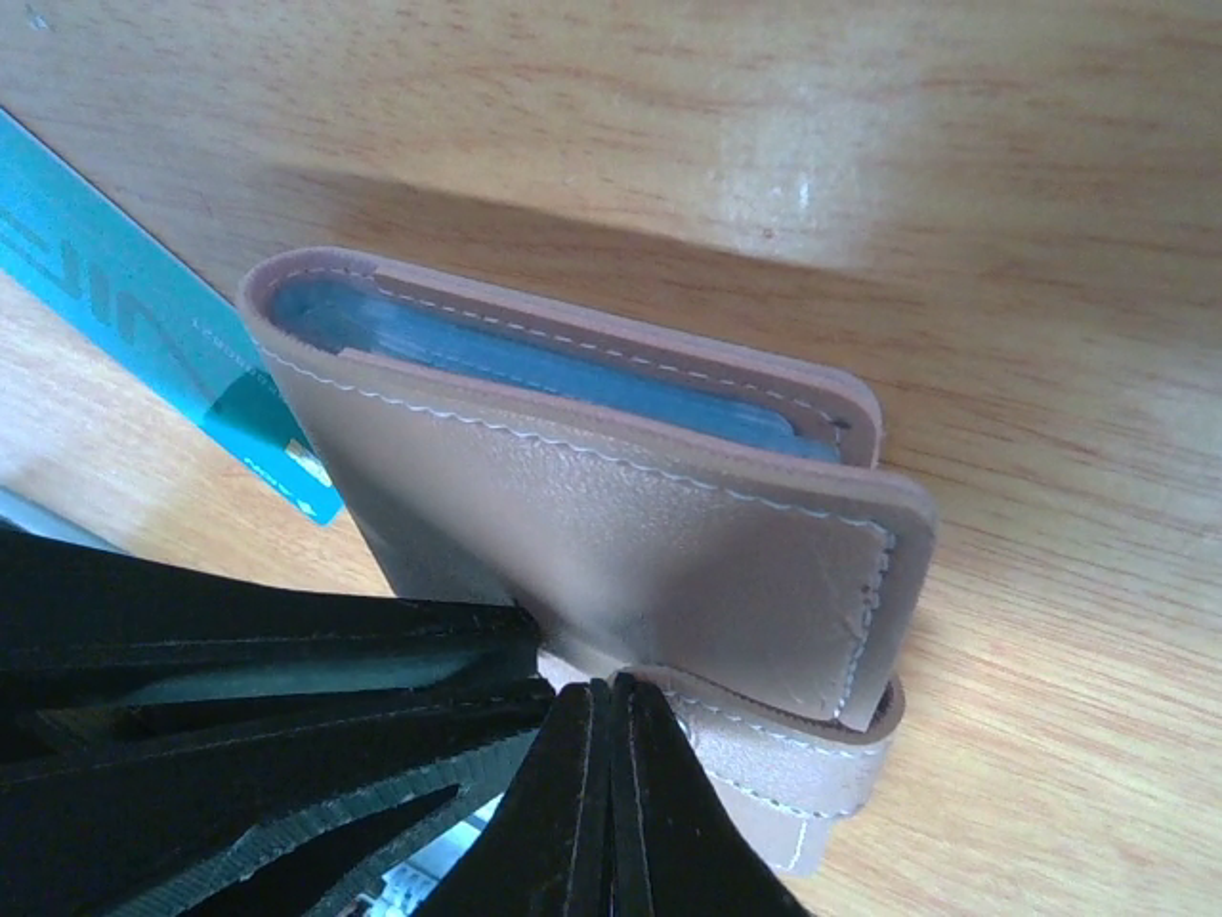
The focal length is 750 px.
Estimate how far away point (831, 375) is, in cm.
6.7
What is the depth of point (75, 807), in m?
0.069
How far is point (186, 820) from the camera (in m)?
0.072
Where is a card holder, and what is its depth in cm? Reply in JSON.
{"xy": [676, 495], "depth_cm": 6.9}
